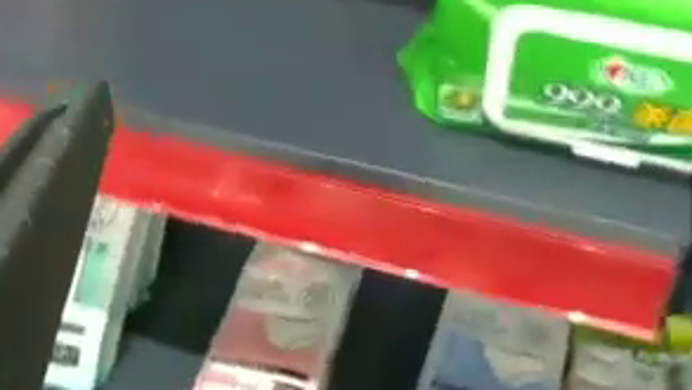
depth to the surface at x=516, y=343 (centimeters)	73.9
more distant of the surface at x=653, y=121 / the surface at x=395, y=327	surface at x=395, y=327
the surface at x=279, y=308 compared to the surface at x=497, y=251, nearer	surface at x=497, y=251
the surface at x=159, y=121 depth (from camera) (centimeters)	38.6
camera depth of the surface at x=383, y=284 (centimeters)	83.4
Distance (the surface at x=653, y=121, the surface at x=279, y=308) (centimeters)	50.1
